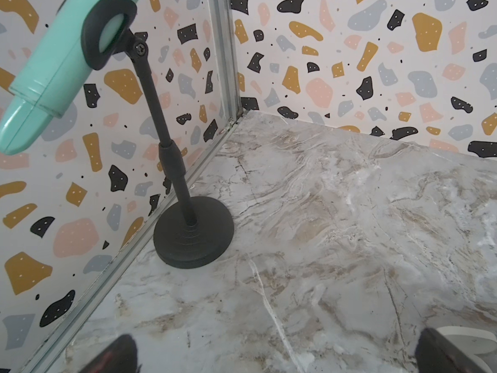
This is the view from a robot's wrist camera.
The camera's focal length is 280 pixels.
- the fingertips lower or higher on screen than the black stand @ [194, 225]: Lower.
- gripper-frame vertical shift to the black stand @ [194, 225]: Down: 142 mm.
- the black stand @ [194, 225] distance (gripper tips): 329 mm.
